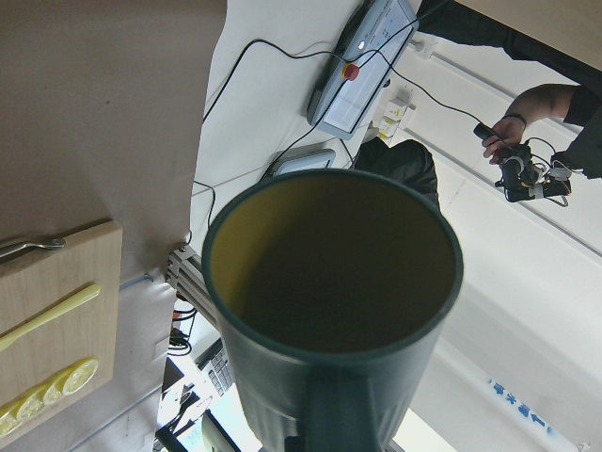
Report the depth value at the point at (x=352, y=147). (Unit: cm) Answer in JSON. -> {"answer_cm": 117.1}
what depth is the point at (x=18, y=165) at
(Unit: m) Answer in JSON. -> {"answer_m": 0.363}
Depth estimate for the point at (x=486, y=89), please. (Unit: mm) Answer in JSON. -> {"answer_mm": 2123}
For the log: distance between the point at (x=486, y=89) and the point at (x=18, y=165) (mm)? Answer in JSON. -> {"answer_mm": 2185}
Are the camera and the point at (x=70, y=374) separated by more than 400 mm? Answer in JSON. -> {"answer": true}
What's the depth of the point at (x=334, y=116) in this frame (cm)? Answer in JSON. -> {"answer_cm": 91.5}
